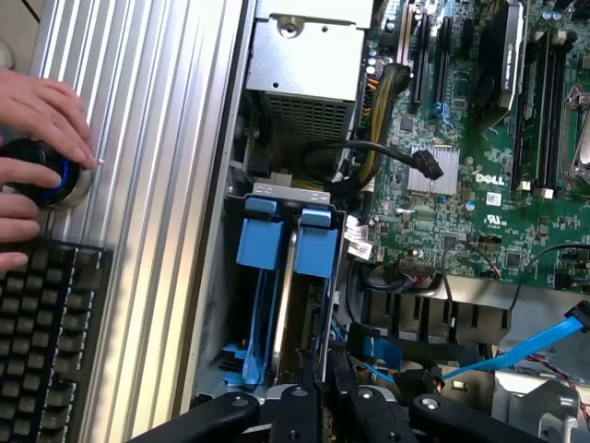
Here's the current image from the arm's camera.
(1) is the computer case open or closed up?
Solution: open, internals exposed
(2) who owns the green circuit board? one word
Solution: unknown
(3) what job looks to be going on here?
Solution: Someone seems to be working on the inside of a desktop computer, with a gripper held over it.
(4) Distance, pixel (50, 344) to the round knob at (62, 193)? [inches] A rough figure will do.
Solution: 6 inches
